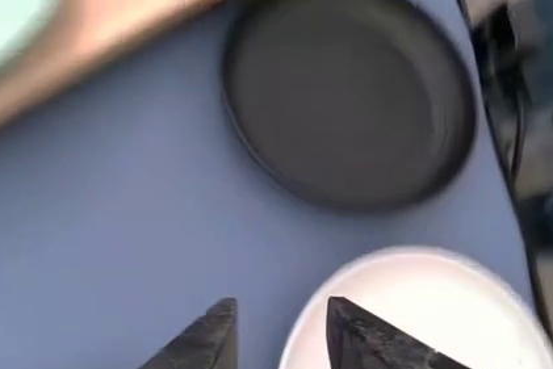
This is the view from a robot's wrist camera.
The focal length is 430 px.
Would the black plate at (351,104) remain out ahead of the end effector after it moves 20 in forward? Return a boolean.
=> False
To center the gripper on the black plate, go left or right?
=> Right
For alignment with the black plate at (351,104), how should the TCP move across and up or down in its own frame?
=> 2.6 in right; 1.7 in up
